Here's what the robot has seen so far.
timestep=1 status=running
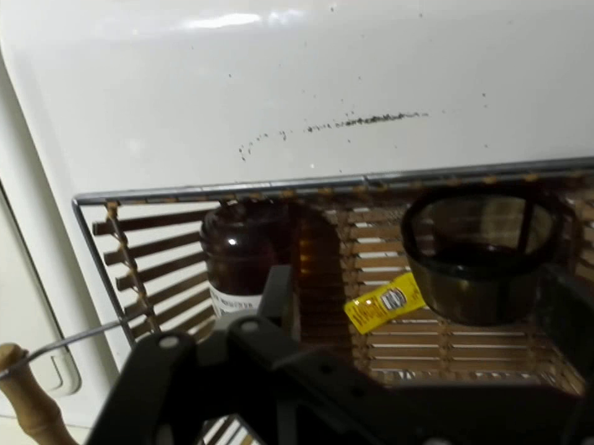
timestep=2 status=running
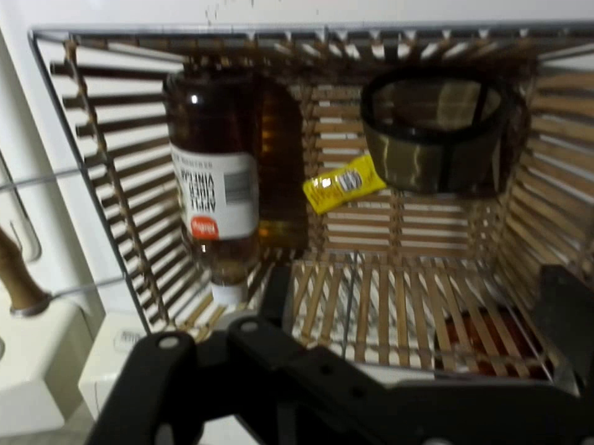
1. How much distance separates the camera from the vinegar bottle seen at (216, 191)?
347 millimetres
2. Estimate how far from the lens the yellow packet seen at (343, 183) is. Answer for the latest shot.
401 millimetres
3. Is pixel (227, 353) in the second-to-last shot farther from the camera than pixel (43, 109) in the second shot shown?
no
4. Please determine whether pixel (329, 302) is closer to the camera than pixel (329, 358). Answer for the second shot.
no
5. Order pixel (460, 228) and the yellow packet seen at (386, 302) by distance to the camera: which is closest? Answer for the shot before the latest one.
pixel (460, 228)
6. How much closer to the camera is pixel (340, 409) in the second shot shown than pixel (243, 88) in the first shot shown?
231 millimetres
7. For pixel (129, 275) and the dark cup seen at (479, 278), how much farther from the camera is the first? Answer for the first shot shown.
69 millimetres
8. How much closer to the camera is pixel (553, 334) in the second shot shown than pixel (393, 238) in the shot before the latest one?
214 millimetres
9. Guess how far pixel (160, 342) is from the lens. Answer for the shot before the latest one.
108 millimetres
